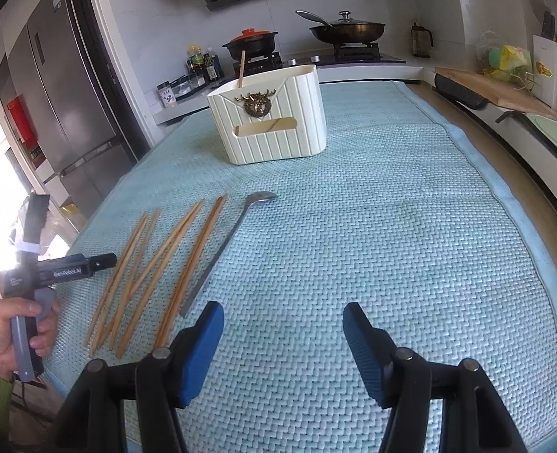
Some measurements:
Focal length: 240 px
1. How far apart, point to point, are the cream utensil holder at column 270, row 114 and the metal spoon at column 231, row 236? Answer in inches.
7.1 inches.
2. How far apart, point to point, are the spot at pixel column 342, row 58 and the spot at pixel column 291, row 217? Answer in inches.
34.3 inches.
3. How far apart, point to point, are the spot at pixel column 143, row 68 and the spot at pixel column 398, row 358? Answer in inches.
46.0 inches.
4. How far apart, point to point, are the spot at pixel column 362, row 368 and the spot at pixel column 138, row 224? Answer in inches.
14.9 inches.
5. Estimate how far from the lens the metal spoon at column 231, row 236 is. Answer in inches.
10.2 inches.
